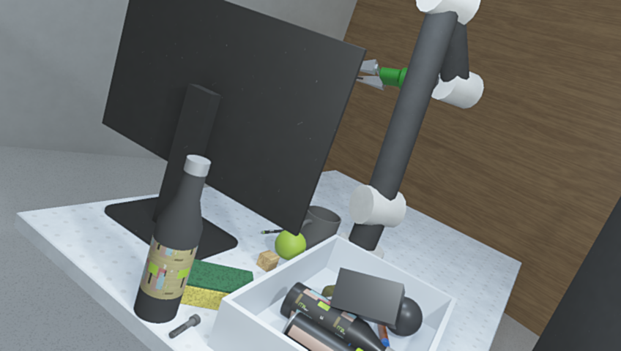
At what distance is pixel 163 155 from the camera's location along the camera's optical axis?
85.3 centimetres

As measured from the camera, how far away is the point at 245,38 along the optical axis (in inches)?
29.21

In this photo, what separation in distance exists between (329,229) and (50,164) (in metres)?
2.23

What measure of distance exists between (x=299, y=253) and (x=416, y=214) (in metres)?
0.77

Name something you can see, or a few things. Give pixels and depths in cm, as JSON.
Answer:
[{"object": "monitor", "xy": [228, 107], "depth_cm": 77.0}, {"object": "block", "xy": [267, 260], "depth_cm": 82.5}, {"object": "mug", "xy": [318, 227], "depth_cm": 95.5}, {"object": "bolt", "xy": [185, 326], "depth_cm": 60.0}]

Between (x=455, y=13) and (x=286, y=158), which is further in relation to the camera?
(x=455, y=13)

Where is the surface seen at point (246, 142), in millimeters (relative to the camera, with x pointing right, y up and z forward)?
(-109, 55, 759)

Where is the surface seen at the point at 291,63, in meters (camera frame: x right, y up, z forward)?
(-0.031, 0.177, 0.705)

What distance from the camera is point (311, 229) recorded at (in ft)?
3.16

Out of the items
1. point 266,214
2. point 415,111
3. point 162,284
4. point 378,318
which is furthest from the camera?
point 415,111

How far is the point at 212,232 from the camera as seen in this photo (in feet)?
2.90

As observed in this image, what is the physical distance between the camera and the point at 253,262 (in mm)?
846

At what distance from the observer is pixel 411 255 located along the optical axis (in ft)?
3.82

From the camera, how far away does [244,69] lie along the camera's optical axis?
74.9 cm

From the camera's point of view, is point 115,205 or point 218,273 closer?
point 218,273

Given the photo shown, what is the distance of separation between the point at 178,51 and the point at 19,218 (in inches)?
15.29

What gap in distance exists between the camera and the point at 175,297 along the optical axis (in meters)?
0.60

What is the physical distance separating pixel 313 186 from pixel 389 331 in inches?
11.64
